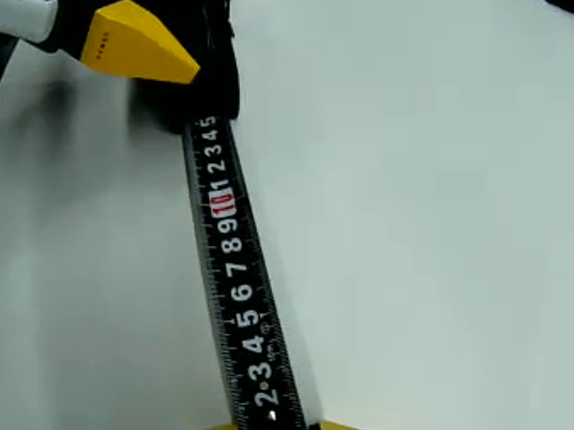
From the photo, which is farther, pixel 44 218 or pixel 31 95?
pixel 31 95

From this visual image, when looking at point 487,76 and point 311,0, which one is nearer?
point 487,76

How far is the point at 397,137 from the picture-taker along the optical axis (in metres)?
0.169

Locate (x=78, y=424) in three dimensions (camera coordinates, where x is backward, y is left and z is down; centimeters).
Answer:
(-11.8, 9.2, 9.0)

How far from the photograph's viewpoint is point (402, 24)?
21.0 cm

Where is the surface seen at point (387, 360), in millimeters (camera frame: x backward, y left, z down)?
(-127, -39, 55)

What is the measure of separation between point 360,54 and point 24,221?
0.217 m

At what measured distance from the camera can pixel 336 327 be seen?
133 millimetres

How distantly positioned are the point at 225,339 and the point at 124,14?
5.24 inches

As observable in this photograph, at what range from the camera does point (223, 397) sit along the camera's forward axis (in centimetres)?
12.3

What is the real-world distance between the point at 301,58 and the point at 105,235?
14.5 centimetres

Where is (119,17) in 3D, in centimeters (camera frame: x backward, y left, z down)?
(-11.6, 6.6, -8.1)

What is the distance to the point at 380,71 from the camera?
0.190 meters

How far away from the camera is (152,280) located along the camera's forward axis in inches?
5.70

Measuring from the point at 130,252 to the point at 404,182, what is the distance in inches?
5.06

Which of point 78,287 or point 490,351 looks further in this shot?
point 78,287

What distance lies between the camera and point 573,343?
12.1 cm

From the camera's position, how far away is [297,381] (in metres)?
0.125

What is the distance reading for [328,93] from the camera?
7.22 inches

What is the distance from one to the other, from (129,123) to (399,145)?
0.145 metres

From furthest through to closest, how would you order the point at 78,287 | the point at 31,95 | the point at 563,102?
the point at 31,95
the point at 563,102
the point at 78,287

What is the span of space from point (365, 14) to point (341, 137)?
0.374 feet

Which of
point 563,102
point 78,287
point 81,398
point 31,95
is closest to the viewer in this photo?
point 81,398
